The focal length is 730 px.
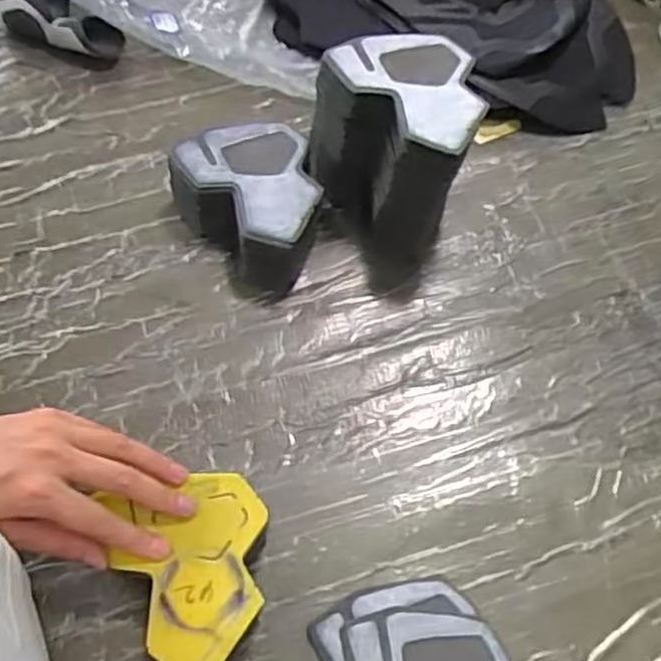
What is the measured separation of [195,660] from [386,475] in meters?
0.178

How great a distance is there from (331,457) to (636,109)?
1.425 feet

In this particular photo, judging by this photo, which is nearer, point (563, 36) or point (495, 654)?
point (495, 654)

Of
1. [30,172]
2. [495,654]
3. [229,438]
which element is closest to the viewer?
[495,654]

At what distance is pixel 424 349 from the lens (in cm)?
56.3

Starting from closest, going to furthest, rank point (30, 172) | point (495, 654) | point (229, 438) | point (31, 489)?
point (31, 489)
point (495, 654)
point (229, 438)
point (30, 172)

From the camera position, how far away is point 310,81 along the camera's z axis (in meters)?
0.647

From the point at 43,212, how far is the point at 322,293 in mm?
240

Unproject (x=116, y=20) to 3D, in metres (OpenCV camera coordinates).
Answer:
(-0.196, -0.285, 0.665)

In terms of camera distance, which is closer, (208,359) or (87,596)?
(87,596)

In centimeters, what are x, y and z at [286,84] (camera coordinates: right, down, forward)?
(-4.0, -22.2, 65.3)

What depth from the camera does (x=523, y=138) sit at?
0.655 metres

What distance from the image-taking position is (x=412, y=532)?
50.7 cm

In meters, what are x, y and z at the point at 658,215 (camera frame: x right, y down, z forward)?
(0.285, -0.100, 0.628)

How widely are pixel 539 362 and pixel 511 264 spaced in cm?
8.9

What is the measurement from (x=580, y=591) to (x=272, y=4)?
22.68 inches

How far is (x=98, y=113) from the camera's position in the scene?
650 mm

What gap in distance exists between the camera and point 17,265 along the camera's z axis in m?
0.580

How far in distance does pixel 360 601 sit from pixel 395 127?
1.052ft

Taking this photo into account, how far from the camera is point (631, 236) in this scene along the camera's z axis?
61.9cm

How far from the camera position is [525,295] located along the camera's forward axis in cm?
58.9

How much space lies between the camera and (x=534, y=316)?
58.2cm

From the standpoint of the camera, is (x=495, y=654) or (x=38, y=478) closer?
(x=38, y=478)
